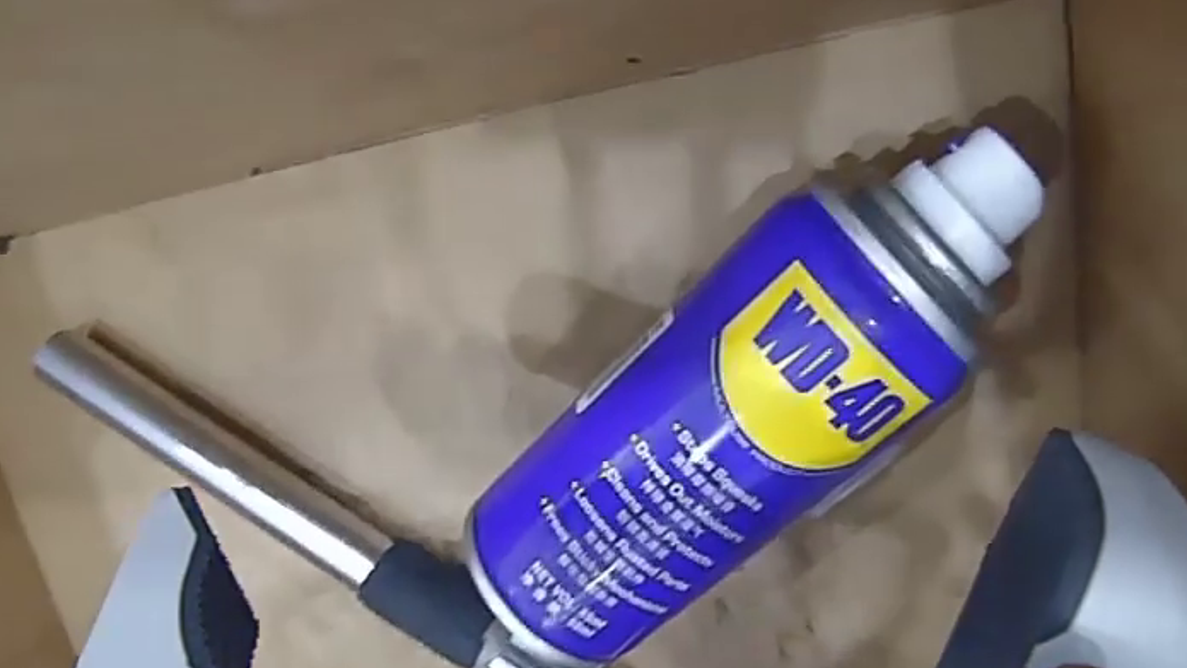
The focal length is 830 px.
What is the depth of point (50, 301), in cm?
21.7
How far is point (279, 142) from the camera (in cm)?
16.2
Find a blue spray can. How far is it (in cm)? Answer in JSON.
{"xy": [832, 328], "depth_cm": 12.5}
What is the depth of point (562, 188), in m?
0.17
